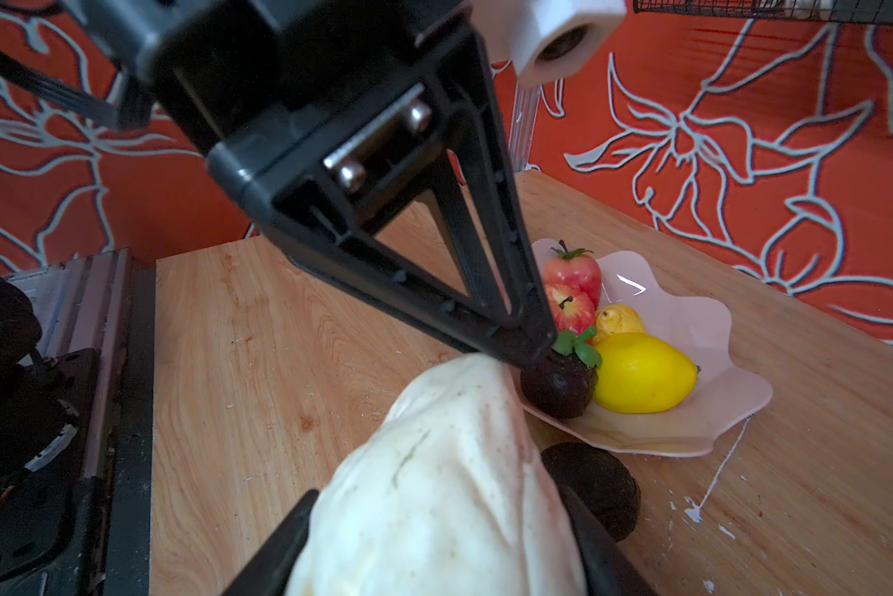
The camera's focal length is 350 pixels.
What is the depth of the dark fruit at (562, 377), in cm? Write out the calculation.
Actual span: about 4.9 cm
Edges: (539, 408), (579, 357)
Span in the image = sqrt((579 - 539)^2 + (408 - 357)^2) = 65 px
Distance from the camera = focal length * actual span / span in the image = 350 * 4.9 / 65 = 26.4 cm
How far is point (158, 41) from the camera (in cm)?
6.3
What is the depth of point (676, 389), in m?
0.28
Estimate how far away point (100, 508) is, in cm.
26.6
